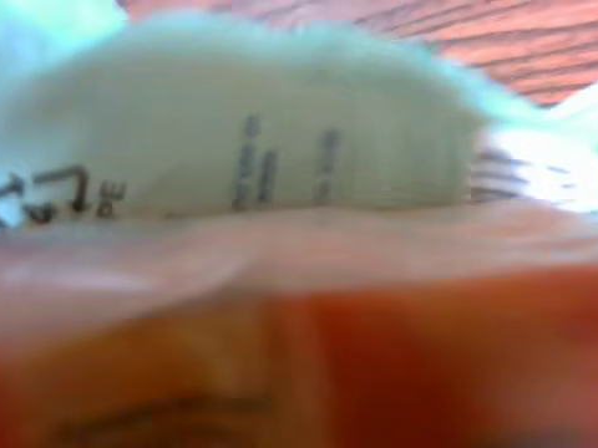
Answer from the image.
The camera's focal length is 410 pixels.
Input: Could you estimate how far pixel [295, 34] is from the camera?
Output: about 0.126 meters
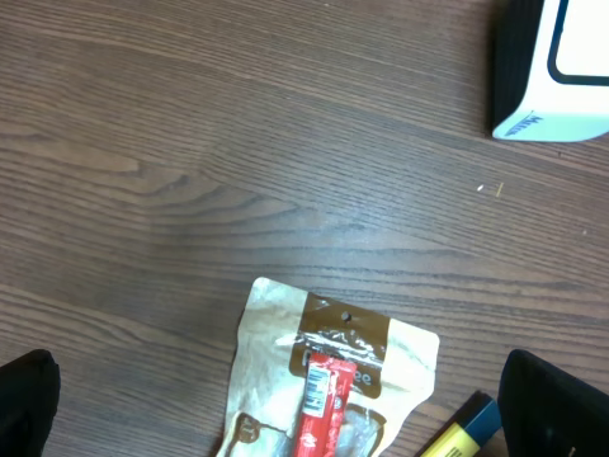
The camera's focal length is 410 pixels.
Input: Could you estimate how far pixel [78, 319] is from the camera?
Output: about 0.310 meters
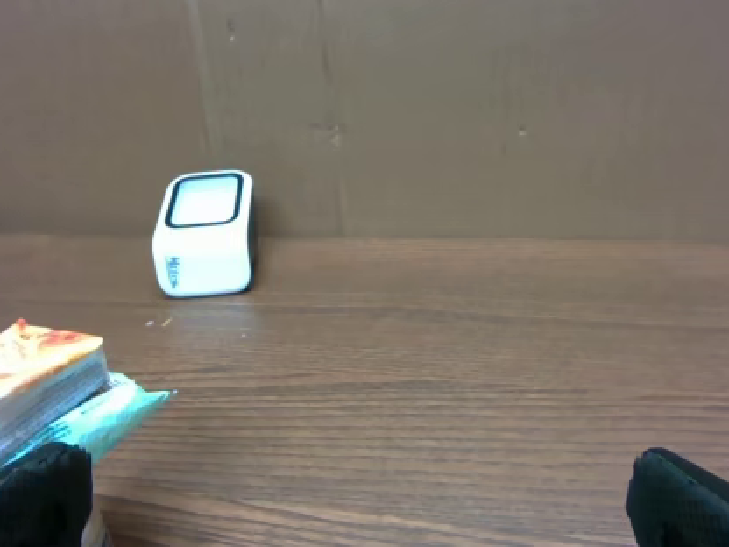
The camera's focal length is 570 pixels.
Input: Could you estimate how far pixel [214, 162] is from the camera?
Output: about 0.655 meters
